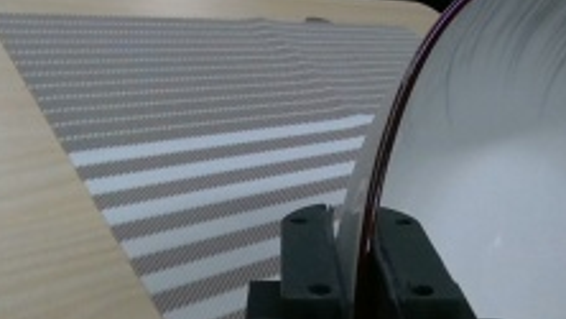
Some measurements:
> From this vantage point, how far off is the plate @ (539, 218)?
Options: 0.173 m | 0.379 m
0.173 m
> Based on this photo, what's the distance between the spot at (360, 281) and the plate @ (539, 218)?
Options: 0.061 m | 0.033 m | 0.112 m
0.112 m
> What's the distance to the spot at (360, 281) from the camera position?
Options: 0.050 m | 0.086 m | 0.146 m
0.086 m
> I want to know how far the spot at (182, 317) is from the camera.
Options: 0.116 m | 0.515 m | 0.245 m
0.245 m
